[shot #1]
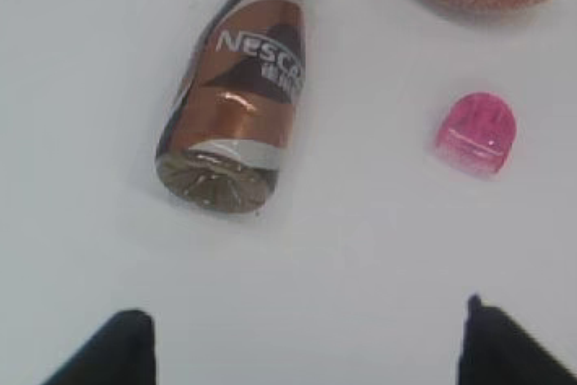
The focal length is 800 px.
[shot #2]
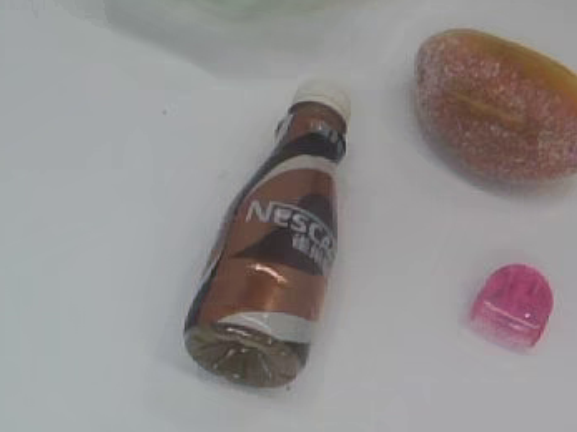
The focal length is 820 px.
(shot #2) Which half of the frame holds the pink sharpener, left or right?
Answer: right
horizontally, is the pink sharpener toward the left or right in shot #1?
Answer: right
